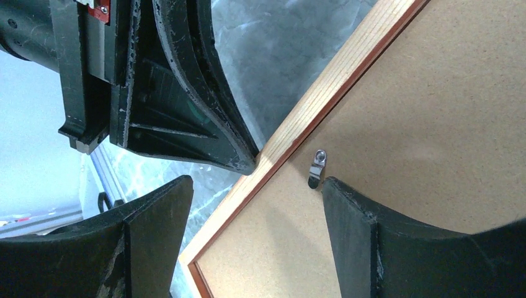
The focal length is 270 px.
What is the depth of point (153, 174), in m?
0.343
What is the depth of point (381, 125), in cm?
13.6
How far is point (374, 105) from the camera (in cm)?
13.7
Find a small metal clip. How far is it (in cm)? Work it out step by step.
Pixel: (320, 156)
Endpoints: (310, 187), (322, 150)
Size in pixels = √((322 − 310)² + (187 − 150)²) = 39 px
Physical size ≈ 2.4 cm
Depth = focal length × physical size ÷ size in pixels = 270 × 2.4 ÷ 39 = 16.6 cm
